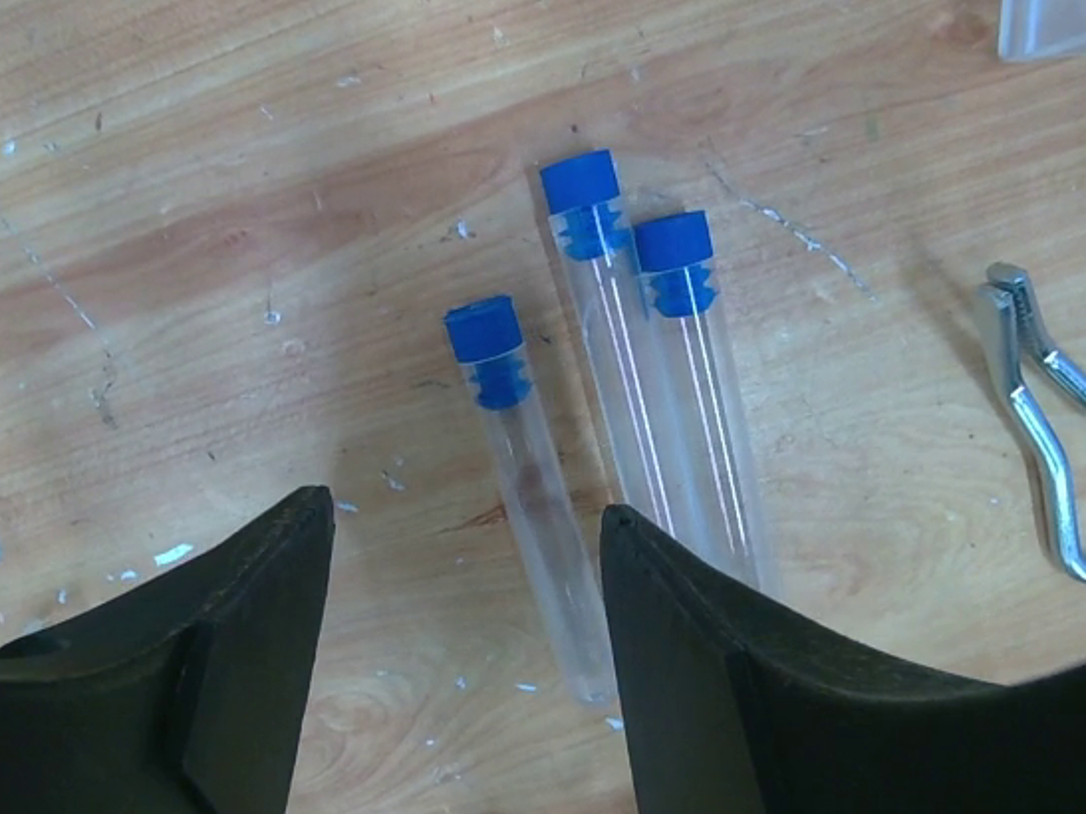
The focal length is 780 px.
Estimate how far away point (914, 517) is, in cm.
15.4
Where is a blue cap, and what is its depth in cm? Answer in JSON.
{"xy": [584, 179], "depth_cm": 13.1}
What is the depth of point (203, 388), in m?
0.152
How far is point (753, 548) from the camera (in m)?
0.156
